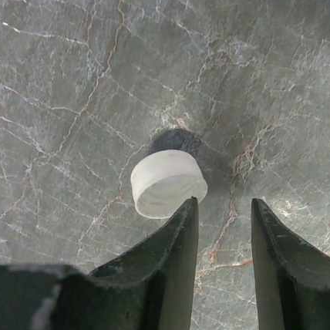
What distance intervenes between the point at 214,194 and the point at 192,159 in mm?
21

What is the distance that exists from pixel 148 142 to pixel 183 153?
0.02 metres

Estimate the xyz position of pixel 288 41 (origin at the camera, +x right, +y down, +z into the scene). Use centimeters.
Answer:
(4.8, -4.9, 12.4)

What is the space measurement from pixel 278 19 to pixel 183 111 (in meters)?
0.05

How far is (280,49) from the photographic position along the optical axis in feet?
0.41

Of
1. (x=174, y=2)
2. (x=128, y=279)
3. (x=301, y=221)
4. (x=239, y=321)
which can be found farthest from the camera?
(x=239, y=321)

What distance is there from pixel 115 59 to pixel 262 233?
9.3 centimetres

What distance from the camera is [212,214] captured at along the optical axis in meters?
0.16

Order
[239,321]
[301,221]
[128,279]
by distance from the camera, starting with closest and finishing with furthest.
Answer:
[128,279] < [301,221] < [239,321]

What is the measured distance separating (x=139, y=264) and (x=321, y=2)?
0.367 feet

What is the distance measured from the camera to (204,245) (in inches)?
6.74

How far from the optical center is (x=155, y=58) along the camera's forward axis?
140mm

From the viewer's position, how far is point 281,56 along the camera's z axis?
0.13m

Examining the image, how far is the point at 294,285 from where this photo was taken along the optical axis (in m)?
0.06

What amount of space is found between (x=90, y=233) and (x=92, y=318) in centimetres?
14.6

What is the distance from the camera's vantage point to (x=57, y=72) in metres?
0.15

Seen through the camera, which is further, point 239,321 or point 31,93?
point 239,321

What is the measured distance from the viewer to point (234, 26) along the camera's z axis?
0.13m

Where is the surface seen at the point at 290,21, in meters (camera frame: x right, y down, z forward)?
(0.048, -0.055, 0.121)

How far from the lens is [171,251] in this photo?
9.0cm

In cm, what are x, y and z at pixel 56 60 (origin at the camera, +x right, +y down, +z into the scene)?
(-4.4, -4.4, 15.1)

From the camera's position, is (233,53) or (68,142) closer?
(233,53)

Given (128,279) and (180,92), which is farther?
(180,92)
